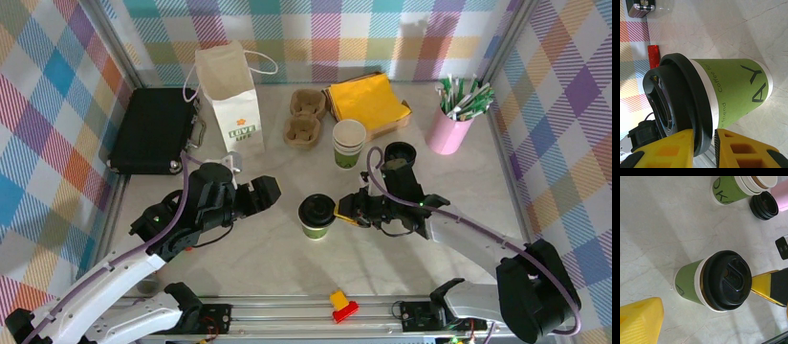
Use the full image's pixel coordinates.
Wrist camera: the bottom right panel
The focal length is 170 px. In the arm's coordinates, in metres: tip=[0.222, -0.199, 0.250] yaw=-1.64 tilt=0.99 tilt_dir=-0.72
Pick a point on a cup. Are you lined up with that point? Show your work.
Cup: pixel (717, 284)
Going straight down, the gripper lands at: (623, 296)
Error right in the picture ≈ 0.079 m
Error up in the picture ≈ 0.017 m
Picture right, in the arm's axes = (cos(yaw), sin(yaw)) = (cos(-1.64), sin(-1.64)) = (-0.069, -0.998)
Picture up, in the arm's axes = (-sin(yaw), cos(yaw)) = (0.998, -0.069)
Move = error right × picture right + error up × picture up = 0.079 × (-0.069, -0.998) + 0.017 × (0.998, -0.069) = (0.012, -0.080) m
New position = tip + move = (0.222, -0.199) + (0.012, -0.080) = (0.234, -0.279) m
Length of the move = √(0.012² + (-0.080)²) = 0.081 m
Lined up (within 0.02 m)? 0.081 ≥ 0.02, so no
